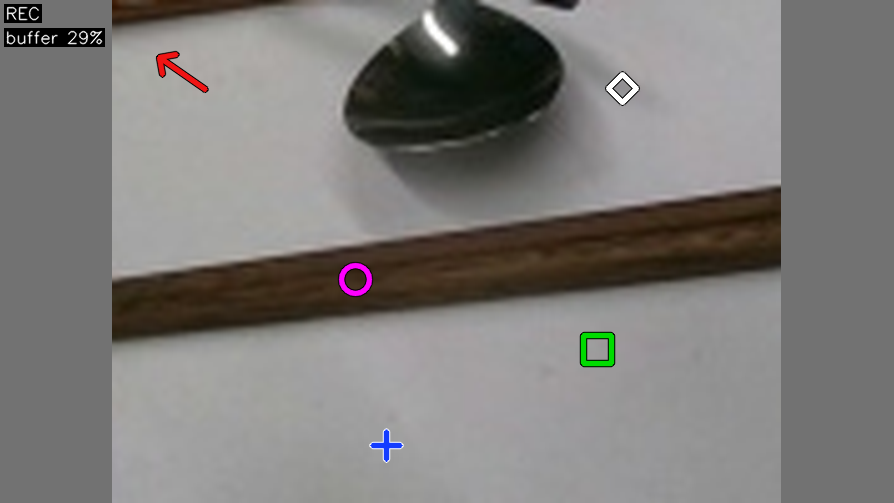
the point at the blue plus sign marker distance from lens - 15 cm
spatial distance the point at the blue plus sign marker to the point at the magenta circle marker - 3 cm
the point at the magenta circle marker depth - 16 cm
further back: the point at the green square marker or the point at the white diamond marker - the point at the white diamond marker
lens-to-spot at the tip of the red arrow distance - 21 cm
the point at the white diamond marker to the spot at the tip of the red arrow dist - 9 cm
